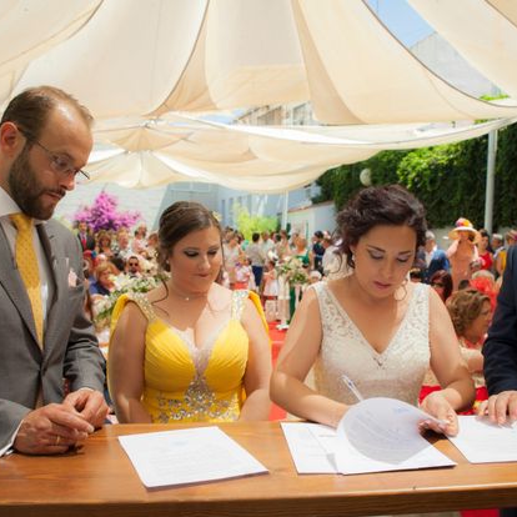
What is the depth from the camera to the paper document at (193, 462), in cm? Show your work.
Edge pixels: (118, 437), (267, 472)
Actual size across the view ≈ 38.8 cm
Apparent size = √((267 − 118)² + (472 − 437)²) = 153 px
Focal length ≈ 570 px
Depth = focal length × actual size / apparent size = 570 × 38.8 / 153 = 144.5 cm
